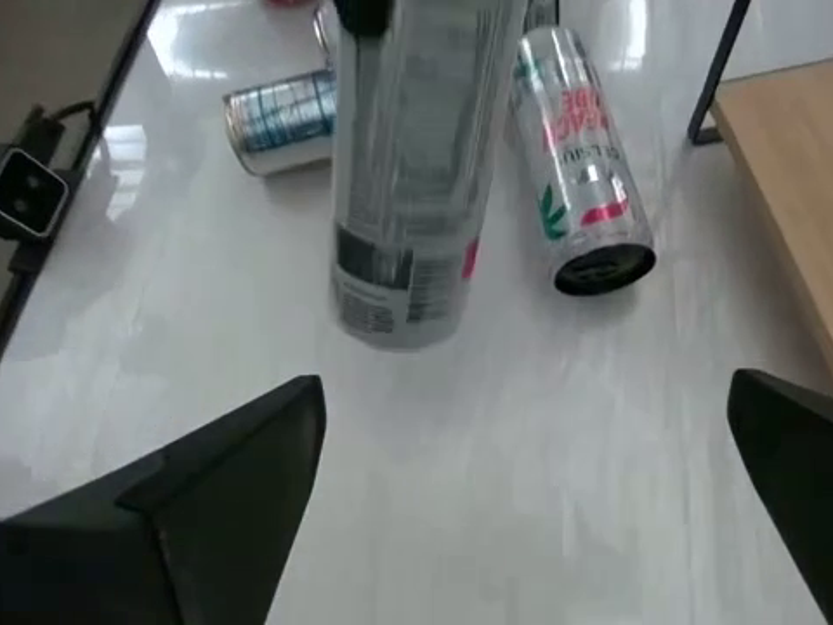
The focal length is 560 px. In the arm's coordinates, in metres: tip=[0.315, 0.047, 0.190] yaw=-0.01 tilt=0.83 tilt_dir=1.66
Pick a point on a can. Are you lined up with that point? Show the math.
Can: pixel (597, 233)
Spot straight below the gripper: (532, 522)
Error right in the image ≈ 0.038 m
Error up in the image ≈ 0.127 m
Image right, in the arm's axes = (cos(yaw), sin(yaw)) = (cos(-0.01), sin(-0.01)) = (1.000, -0.010)
Image up, in the arm's axes = (-sin(yaw), cos(yaw)) = (0.010, 1.000)
Move = error right × image right + error up × image up = 0.038 × (1.000, -0.010) + 0.127 × (0.010, 1.000) = (0.039, 0.127) m
New position = tip + move = (0.315, 0.047) + (0.039, 0.127) = (0.354, 0.174) m
Distance to move = √(0.039² + 0.127²) = 0.133 m
Lined up (within 0.02 m)? 0.133 ≥ 0.02, so no
